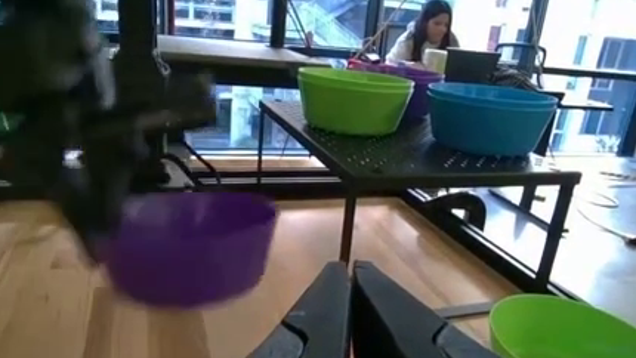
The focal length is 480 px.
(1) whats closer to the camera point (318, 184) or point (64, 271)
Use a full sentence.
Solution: Looking at point (318, 184) and point (64, 271), what sits nearer the lens is point (64, 271).
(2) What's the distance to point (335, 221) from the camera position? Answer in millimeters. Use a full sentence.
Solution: Point (335, 221) has a depth from the camera of 629 millimetres.
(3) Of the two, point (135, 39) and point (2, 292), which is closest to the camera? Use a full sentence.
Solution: Of point (135, 39) and point (2, 292), the one in front from the camera's view is point (2, 292).
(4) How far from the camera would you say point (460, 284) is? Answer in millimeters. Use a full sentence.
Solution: In this image, the depth of point (460, 284) is roughly 495 millimetres.
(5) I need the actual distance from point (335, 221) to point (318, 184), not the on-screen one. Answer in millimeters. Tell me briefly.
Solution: Straight-line distance, point (335, 221) to point (318, 184): 95 millimetres.
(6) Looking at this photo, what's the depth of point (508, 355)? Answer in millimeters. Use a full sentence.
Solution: Point (508, 355) has a depth from the camera of 321 millimetres.
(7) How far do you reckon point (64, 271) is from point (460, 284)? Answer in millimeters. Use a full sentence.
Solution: Measured point to point, point (64, 271) and point (460, 284) are 391 millimetres apart.
